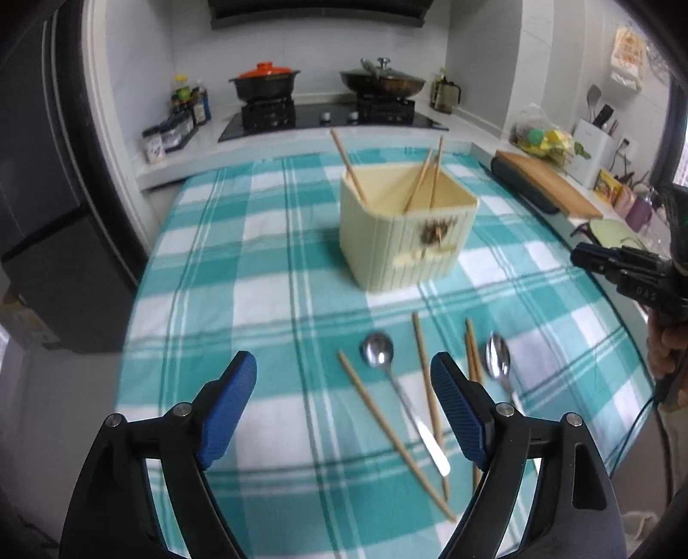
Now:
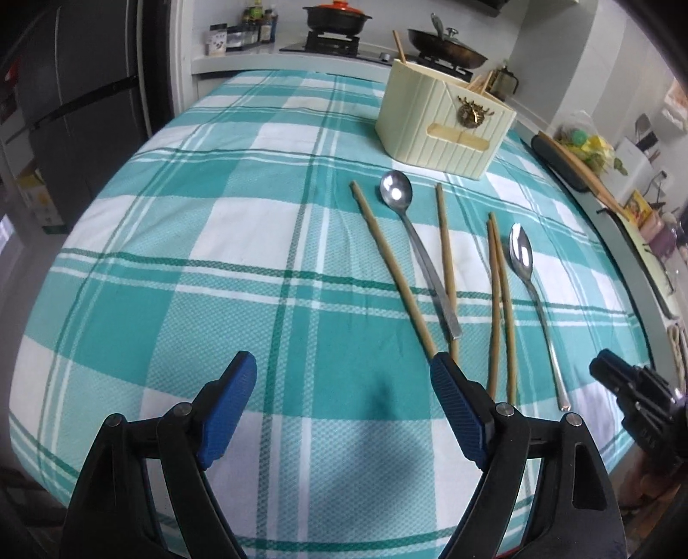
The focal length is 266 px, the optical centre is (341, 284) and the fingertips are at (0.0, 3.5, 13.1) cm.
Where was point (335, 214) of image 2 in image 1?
[333, 397]
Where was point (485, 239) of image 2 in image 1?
[464, 359]
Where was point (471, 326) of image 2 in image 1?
[457, 457]
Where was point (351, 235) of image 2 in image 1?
[351, 414]
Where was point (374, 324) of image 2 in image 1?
[386, 482]
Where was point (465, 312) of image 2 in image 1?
[451, 447]
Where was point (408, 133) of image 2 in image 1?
[376, 270]
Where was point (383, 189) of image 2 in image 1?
[367, 356]
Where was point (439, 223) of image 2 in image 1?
[420, 365]
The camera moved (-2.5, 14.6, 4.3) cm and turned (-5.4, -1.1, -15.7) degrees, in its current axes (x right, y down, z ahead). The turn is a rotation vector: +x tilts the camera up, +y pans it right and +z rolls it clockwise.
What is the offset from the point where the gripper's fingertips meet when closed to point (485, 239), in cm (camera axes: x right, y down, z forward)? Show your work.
Match in image 1: (464, 359)
Lens distortion: too large to triangulate
Depth: about 24.7 cm
Right of the camera: about 15.1 cm
Down from the camera: about -4.7 cm
Offset = (right, down, depth) - fingertips = (15.1, -4.7, 24.7) - (0.0, 3.5, 13.1) = (15.1, -8.2, 11.6) cm
Is that point where the fingertips would close? no
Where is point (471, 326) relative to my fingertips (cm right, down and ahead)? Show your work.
Match in image 1: (457, 457)
Lens distortion: too large to triangulate
Depth: about 18.2 cm
Right of the camera: about 9.8 cm
Down from the camera: about 3.1 cm
Offset = (right, down, depth) - fingertips = (9.8, 3.1, 18.2) - (0.0, 3.5, 13.1) = (9.8, -0.4, 5.1) cm
Is that point where the fingertips would close? no
